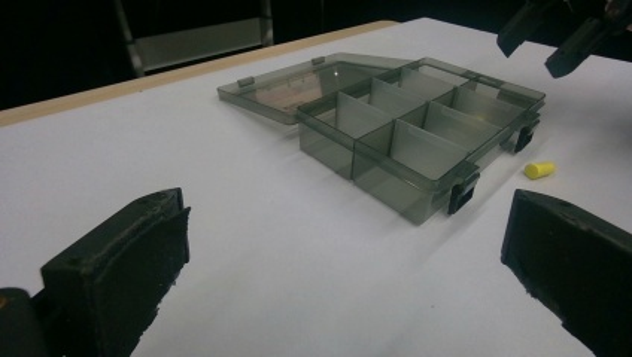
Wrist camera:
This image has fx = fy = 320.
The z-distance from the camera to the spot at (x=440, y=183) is 199 millimeters.
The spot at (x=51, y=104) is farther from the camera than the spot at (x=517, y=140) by 74 millimeters.
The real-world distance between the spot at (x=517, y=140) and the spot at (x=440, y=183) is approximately 135 millimeters.
